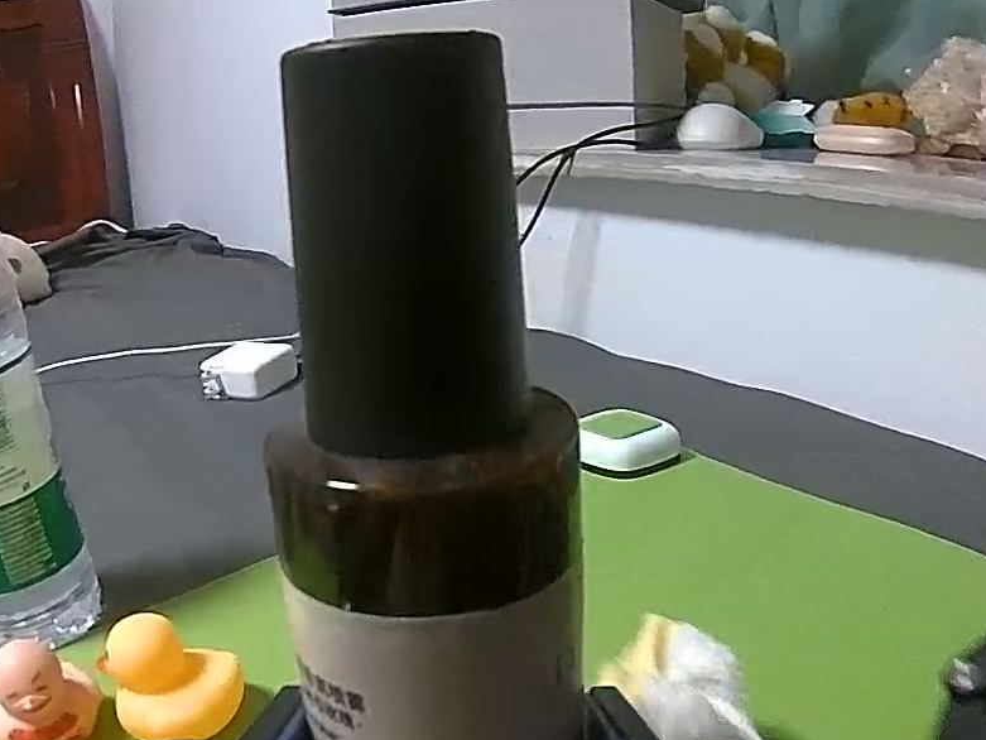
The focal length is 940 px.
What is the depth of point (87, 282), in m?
1.278
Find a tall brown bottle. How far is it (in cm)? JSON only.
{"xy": [424, 494], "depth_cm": 9.7}
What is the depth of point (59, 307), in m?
1.112
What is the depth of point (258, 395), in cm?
67.1
